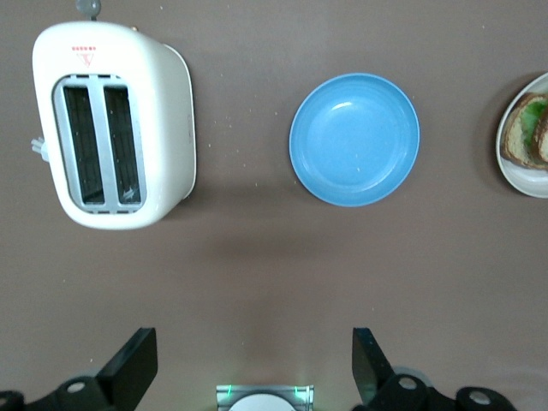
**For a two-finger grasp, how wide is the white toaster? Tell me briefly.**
Edge to edge, the white toaster spans 185 mm.

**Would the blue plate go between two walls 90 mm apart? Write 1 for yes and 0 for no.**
0

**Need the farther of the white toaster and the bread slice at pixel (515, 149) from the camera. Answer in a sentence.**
Between the white toaster and the bread slice at pixel (515, 149), the greater distance from the camera belongs to the bread slice.

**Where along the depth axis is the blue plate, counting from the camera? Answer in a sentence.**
In camera coordinates, the blue plate has a depth of 516 mm.

